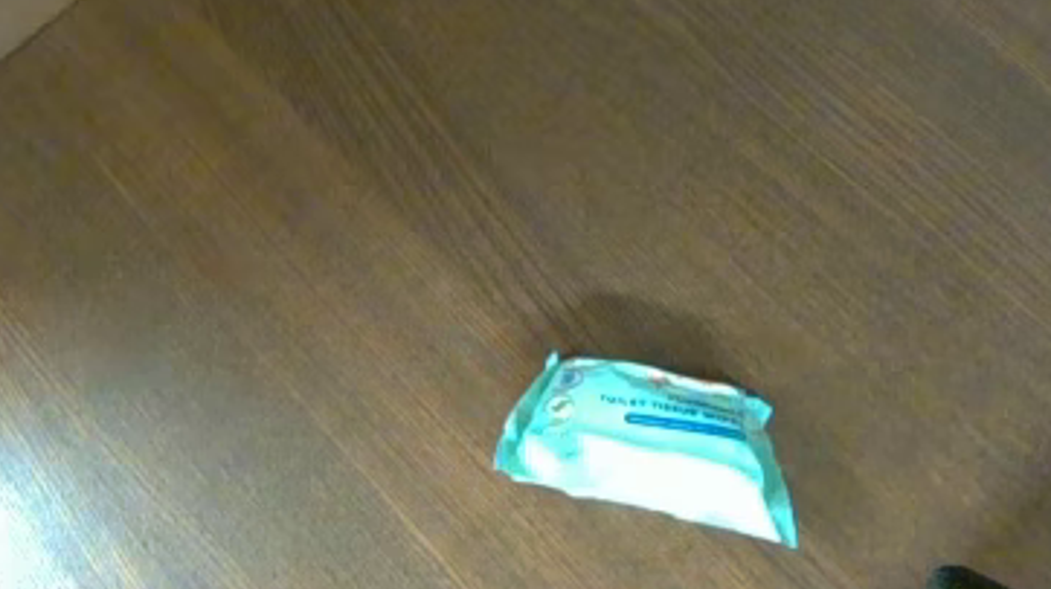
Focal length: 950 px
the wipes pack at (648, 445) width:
59 millimeters.
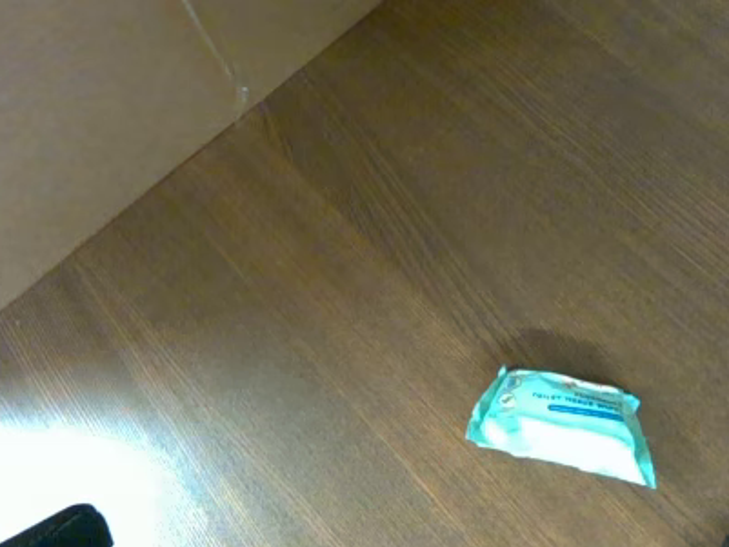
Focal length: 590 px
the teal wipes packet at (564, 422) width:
60 millimeters.
